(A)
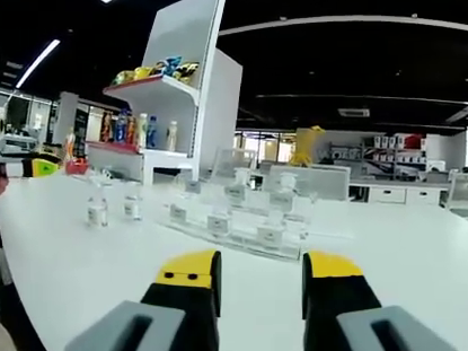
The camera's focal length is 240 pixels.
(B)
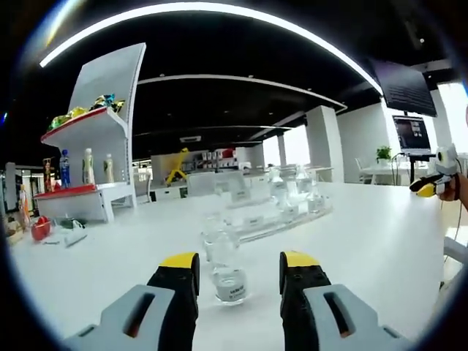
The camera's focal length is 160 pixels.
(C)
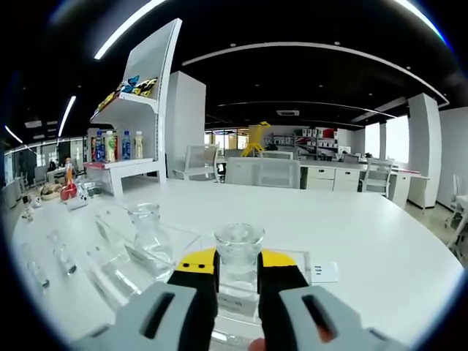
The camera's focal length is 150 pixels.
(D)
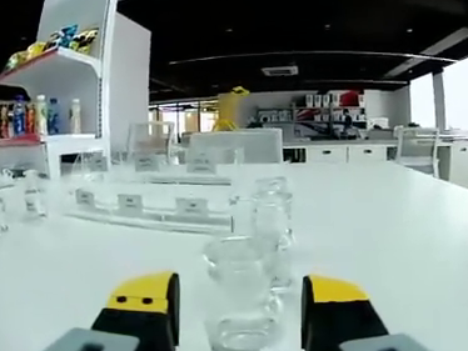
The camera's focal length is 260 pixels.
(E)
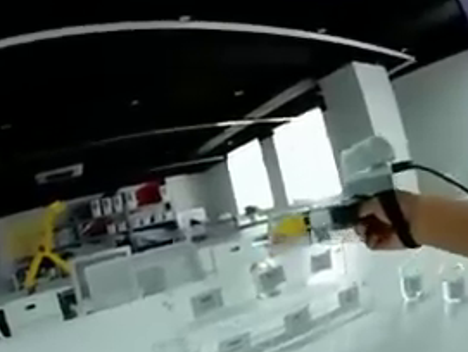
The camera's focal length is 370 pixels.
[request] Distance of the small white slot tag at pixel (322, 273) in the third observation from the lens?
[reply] 0.215 m
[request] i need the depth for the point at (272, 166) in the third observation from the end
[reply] 0.923 m
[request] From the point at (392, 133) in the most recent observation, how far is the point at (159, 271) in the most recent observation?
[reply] 4.201 m
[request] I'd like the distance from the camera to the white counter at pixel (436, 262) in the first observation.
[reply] 0.319 m
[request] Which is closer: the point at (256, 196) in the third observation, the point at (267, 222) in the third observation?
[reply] The point at (267, 222) in the third observation
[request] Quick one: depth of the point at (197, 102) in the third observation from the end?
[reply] 3.089 m
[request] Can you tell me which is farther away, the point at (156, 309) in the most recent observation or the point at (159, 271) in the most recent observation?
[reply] The point at (159, 271) in the most recent observation
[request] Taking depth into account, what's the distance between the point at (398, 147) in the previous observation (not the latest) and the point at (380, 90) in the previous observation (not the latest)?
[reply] 3.681 m
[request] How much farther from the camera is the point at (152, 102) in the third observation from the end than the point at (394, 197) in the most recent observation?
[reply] 0.315 m
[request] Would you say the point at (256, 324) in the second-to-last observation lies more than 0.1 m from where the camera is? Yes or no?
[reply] Yes
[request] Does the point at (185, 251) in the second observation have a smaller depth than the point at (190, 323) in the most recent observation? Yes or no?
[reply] Yes
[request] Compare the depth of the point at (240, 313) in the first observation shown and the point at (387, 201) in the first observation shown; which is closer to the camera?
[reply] The point at (240, 313) in the first observation shown
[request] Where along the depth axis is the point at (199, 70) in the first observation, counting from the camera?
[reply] 1.326 m
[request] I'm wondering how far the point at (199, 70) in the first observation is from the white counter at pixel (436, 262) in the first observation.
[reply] 1.428 m
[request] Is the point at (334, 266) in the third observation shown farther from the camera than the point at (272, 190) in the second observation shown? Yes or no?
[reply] No
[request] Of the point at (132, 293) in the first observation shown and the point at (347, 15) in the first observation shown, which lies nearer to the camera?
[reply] The point at (132, 293) in the first observation shown
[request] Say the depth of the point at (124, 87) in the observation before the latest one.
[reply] 3.157 m
